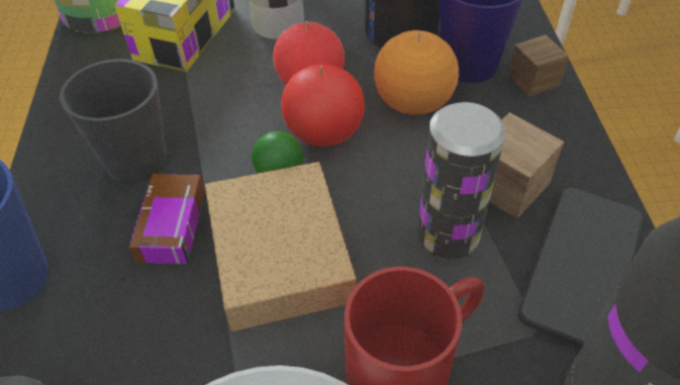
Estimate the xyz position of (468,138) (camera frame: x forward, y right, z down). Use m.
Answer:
(0.434, 0.088, -0.037)

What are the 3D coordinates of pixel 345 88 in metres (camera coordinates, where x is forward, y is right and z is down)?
(0.575, 0.005, -0.093)

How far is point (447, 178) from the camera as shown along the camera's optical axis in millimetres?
453

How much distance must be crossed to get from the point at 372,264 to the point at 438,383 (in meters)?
0.14

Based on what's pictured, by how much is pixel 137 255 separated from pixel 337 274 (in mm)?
169

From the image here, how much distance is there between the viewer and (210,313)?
0.51 meters

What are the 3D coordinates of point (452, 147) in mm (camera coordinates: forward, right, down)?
(432, 76, -31)

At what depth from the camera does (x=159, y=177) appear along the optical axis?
569 millimetres

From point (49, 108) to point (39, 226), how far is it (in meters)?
0.15

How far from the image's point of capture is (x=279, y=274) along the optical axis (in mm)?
485

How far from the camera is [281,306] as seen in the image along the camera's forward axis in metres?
0.48

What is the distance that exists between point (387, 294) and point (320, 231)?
0.280ft

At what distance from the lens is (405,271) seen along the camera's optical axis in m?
0.43

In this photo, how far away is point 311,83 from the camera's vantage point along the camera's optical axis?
573mm

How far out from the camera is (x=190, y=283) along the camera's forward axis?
52.4 cm

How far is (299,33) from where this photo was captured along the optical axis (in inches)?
24.71

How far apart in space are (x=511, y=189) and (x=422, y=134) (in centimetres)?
12.2
